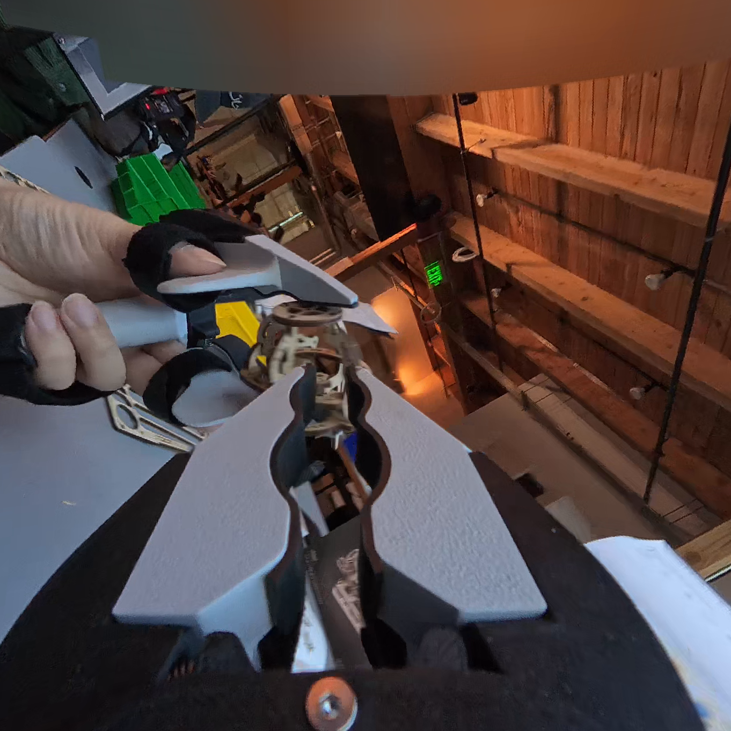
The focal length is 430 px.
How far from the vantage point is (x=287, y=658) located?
1.097 ft

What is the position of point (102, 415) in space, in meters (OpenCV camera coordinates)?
(-0.212, 0.042, 0.332)

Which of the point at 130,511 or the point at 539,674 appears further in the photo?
the point at 130,511

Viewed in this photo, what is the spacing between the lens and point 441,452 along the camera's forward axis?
9.5cm

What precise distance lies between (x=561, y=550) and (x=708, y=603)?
2.427 feet

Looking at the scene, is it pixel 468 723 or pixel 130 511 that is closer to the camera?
pixel 468 723

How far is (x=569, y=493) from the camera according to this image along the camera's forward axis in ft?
15.959

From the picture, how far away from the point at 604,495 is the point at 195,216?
17.814 feet

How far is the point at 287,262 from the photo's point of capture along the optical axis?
0.607 feet

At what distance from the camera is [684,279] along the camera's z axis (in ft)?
11.039

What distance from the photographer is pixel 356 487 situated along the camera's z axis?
2292 mm

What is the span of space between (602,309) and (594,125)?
1.454 metres

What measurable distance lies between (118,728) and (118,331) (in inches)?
7.50

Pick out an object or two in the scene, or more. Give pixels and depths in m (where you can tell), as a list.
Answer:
- cut-out wooden sheet [140, 419]
- instruction sheet [726, 671]: 0.488 m

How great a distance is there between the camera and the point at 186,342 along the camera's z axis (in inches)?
9.01

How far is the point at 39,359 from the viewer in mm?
176

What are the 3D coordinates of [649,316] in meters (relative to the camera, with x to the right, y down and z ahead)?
(2.338, -0.376, 3.814)

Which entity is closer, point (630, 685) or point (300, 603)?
point (630, 685)
